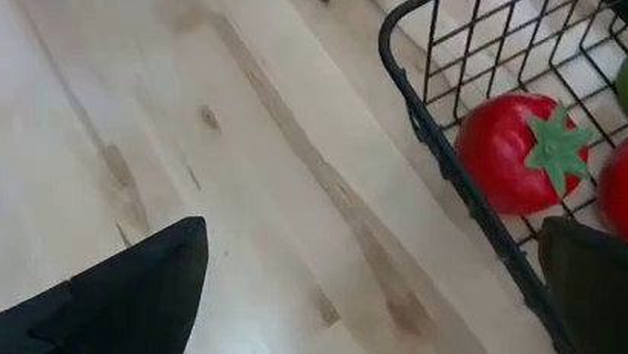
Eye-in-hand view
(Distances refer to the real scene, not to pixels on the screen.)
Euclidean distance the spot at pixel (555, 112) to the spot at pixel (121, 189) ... 261 millimeters
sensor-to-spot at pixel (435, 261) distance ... 297 millimeters
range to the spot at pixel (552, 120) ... 247 millimeters
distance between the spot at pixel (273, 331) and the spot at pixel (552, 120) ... 192 millimeters
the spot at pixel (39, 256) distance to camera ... 318 millimeters
